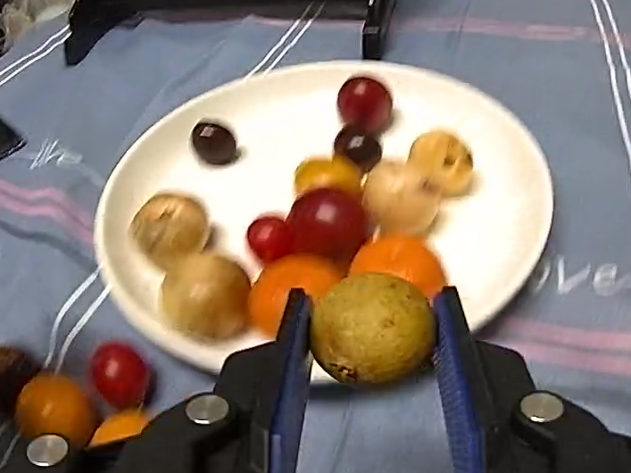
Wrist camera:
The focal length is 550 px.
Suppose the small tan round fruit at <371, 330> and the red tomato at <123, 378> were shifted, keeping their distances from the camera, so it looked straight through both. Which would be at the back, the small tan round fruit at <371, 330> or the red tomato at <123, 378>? the red tomato
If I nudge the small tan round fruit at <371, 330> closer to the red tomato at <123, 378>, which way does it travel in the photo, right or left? left
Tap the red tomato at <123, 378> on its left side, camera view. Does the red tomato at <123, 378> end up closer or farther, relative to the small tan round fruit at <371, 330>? closer
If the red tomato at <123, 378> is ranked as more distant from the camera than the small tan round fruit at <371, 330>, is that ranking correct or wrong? correct
